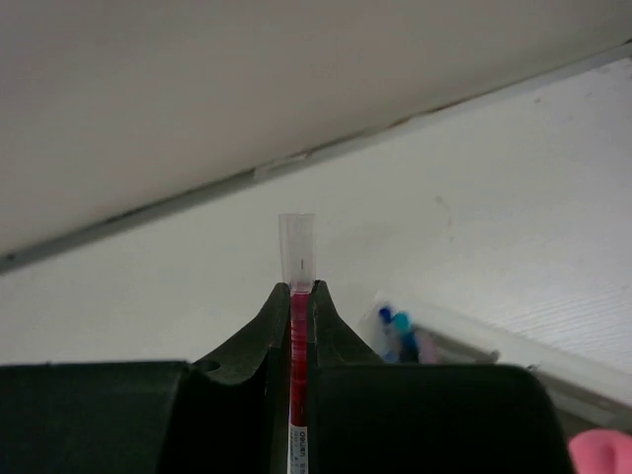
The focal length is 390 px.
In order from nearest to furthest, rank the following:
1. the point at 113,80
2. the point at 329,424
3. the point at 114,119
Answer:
the point at 329,424 → the point at 113,80 → the point at 114,119

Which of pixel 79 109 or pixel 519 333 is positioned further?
pixel 79 109

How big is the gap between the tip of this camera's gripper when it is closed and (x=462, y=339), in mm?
258

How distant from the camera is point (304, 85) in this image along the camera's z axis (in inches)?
19.02

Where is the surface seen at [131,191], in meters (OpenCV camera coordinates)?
(-0.284, -0.075, 0.593)

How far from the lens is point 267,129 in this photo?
1.741 feet

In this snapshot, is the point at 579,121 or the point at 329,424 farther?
the point at 579,121

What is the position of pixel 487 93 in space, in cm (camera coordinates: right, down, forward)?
(22.3, -19.3, 51.1)

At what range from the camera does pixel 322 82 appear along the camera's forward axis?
48.2cm

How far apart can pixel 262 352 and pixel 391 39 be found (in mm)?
455

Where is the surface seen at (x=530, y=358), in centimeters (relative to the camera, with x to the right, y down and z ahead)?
(18.0, 10.0, 32.6)

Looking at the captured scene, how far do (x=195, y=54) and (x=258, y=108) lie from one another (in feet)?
0.32

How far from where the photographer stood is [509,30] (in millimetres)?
452

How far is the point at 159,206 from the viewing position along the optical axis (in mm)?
606

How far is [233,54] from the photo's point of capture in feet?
1.45

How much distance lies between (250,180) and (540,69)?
0.41 m

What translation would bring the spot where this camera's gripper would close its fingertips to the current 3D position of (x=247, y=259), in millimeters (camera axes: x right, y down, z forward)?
(-83, 5, 342)

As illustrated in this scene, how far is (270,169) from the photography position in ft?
1.87

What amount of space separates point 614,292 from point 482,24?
320 mm

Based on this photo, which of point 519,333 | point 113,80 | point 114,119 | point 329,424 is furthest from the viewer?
point 114,119

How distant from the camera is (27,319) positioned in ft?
1.89

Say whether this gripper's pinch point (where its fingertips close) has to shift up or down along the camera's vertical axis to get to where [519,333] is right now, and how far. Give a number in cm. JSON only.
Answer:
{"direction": "down", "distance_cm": 6.3}

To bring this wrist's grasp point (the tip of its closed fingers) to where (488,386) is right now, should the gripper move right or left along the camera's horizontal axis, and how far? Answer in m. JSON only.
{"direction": "right", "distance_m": 0.019}

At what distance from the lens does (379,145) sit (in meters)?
0.51

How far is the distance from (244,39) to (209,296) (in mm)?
301

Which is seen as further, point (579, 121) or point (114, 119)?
point (114, 119)

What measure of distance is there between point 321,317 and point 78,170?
571 mm
